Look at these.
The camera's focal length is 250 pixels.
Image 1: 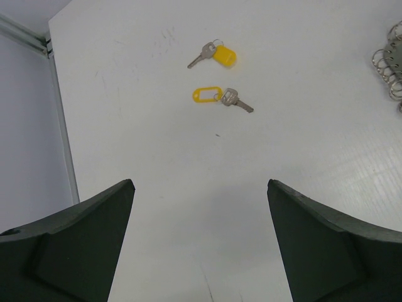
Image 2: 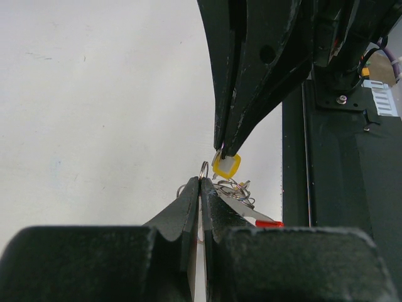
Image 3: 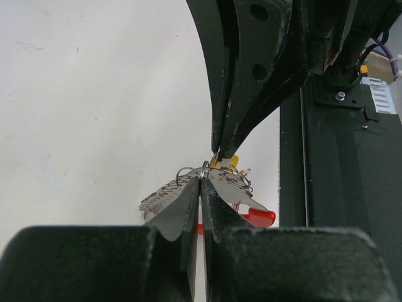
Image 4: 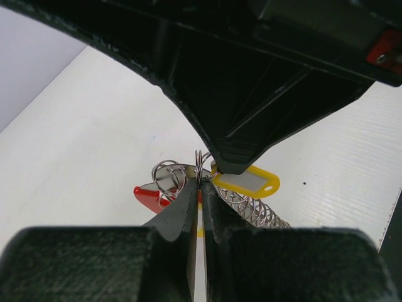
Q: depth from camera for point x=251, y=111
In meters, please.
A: 0.095m
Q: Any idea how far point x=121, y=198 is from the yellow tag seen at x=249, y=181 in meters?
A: 0.231m
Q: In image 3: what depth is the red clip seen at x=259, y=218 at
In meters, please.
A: 0.191m
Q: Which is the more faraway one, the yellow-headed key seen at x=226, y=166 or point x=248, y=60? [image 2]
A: The yellow-headed key seen at x=226, y=166
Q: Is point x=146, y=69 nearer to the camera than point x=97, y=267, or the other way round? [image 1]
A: Point x=97, y=267
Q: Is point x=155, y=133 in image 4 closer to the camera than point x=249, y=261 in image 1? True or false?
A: False
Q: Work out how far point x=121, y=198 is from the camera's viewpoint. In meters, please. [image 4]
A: 0.336m
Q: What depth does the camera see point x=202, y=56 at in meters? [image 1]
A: 0.381m
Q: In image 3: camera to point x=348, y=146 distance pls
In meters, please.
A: 0.327m
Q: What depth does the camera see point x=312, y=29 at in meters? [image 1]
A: 0.319m
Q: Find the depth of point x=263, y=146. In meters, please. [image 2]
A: 0.340m
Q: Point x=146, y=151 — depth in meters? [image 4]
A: 0.365m
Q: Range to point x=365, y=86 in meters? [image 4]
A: 0.075m
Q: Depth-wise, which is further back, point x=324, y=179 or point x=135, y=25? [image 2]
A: Point x=135, y=25
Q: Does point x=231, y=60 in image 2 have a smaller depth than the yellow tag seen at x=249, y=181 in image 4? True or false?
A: True
